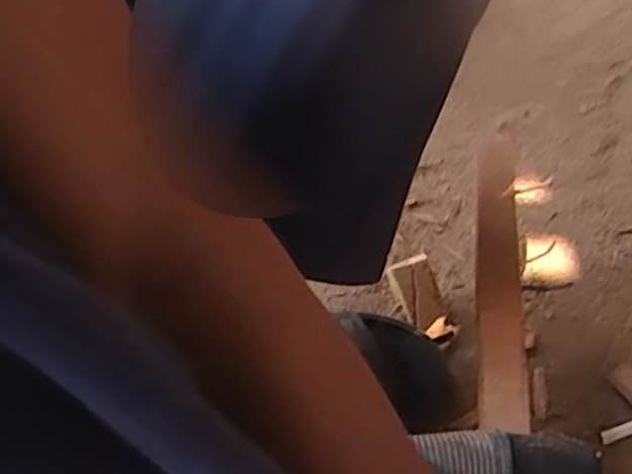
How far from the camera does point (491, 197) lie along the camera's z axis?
56.0cm

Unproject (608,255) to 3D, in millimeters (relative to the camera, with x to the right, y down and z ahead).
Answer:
(286, 18, 672)

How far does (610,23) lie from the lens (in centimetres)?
84.7

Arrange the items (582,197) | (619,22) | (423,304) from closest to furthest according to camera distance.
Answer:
(423,304), (582,197), (619,22)

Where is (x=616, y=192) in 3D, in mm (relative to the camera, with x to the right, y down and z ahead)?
(311, -46, 707)

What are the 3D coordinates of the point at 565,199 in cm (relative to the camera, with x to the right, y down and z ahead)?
(25.9, -3.9, 71.3)

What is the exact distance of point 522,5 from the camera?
921 mm

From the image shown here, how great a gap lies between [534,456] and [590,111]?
19.59 inches

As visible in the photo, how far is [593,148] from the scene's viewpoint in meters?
0.73

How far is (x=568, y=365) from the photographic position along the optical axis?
0.62 meters

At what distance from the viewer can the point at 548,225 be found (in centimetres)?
70.6

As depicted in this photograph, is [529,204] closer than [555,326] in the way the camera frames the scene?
No

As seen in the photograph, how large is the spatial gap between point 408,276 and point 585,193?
8.64 inches

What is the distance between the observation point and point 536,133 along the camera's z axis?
0.77 m

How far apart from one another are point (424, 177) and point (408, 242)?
90mm

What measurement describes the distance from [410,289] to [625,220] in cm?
23.4

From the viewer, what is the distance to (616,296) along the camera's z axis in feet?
2.11

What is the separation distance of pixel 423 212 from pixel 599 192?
0.18 meters

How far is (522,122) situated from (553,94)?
69 mm

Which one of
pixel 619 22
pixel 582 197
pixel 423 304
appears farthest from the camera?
pixel 619 22

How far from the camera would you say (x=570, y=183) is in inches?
28.30

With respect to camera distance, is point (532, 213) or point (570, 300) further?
point (532, 213)

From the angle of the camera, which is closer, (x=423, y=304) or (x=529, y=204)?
(x=423, y=304)
